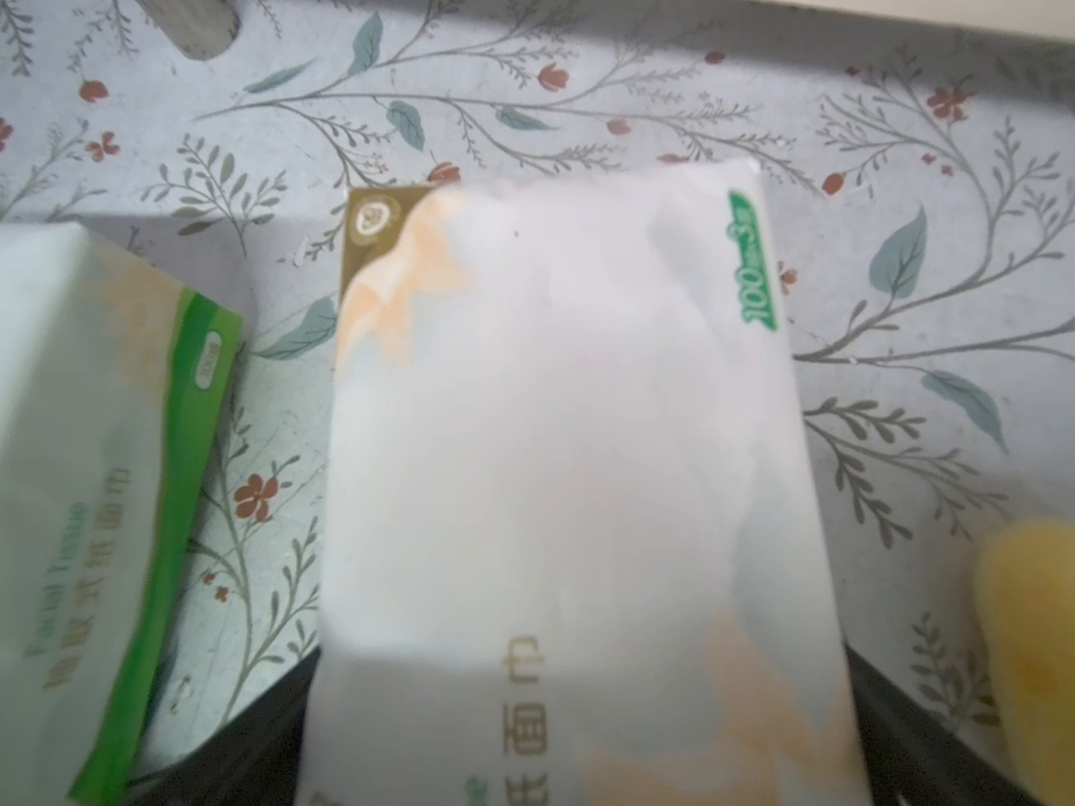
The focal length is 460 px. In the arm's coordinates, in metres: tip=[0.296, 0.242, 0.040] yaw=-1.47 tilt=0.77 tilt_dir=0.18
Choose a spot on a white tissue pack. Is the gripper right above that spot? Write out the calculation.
White tissue pack: pixel (80, 353)
Spot straight below the gripper: (591, 638)
Gap right in the picture: about -0.111 m
Gap up in the picture: about 0.058 m
Picture right, in the arm's axes = (cos(yaw), sin(yaw)) = (cos(-1.47), sin(-1.47)) = (0.101, -0.995)
Picture up, in the arm's axes = (-sin(yaw), cos(yaw)) = (0.995, 0.101)
Move = gap right * picture right + gap up * picture up = -0.111 * (0.101, -0.995) + 0.058 * (0.995, 0.101) = (0.046, 0.116) m
Goal = tip + move = (0.296, 0.242) + (0.046, 0.116) = (0.342, 0.358) m
Length of the move = sqrt(0.046^2 + 0.116^2) = 0.125 m
Lined up (within 0.02 m)? 0.125 >= 0.02, so no
